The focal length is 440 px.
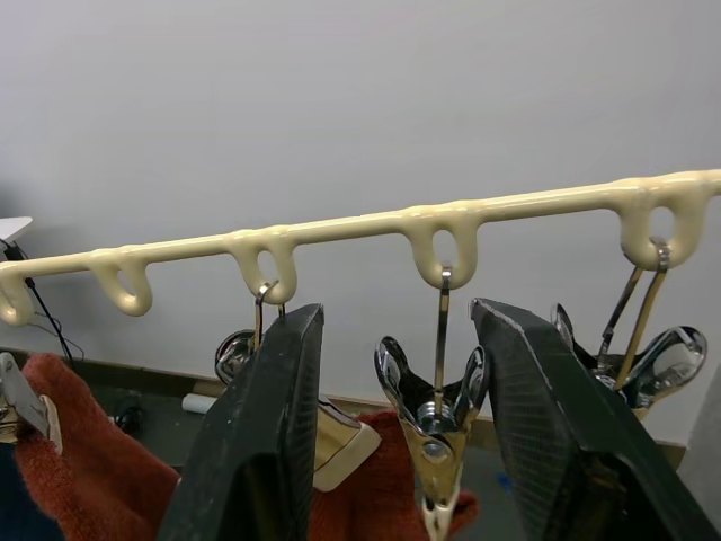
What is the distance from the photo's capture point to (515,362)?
8.0 centimetres

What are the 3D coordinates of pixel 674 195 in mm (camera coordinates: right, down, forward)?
(75, -17, 104)

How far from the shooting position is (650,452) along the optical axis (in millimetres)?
61

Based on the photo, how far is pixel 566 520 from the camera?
66mm

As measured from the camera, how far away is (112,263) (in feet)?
0.456

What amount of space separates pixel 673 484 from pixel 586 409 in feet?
0.044

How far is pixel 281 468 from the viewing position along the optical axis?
0.061 meters

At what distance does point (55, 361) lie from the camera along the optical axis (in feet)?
0.562

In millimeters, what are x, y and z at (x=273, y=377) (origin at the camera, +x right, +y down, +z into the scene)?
(-14, 17, 69)

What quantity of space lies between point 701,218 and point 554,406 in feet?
0.254

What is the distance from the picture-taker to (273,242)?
0.125m

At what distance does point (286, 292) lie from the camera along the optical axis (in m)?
0.135

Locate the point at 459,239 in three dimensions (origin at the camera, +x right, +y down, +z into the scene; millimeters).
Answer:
(26, -8, 119)

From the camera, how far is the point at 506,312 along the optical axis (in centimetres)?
9.2
